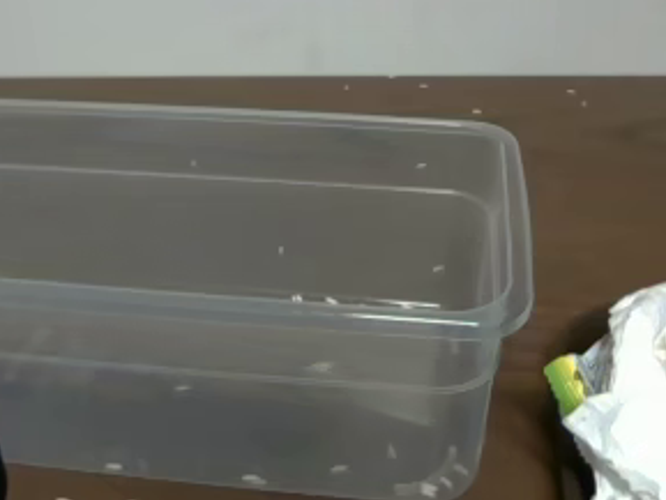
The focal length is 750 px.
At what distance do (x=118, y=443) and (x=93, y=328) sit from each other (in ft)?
0.206

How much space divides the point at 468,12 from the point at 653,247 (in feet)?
0.844

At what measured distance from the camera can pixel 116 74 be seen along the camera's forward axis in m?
0.626

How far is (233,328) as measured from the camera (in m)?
0.232

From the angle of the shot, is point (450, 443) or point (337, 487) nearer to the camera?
point (450, 443)

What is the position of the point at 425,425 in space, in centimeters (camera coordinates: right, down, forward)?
(3.1, 5.8, 25.2)

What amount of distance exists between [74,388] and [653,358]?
0.656 feet

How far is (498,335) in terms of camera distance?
216mm

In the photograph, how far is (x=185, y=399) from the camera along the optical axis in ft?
0.852

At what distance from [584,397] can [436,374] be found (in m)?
0.060

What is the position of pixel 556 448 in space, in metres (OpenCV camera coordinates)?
(0.089, 0.078, 0.299)

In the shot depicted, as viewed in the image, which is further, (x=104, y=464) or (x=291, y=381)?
(x=104, y=464)

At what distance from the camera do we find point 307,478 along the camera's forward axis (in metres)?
0.281

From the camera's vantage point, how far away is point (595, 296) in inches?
14.81

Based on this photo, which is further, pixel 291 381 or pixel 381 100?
pixel 381 100

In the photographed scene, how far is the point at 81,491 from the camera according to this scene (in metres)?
0.294

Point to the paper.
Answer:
[655, 402]

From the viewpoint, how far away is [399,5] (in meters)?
0.574

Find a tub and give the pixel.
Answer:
(307,298)
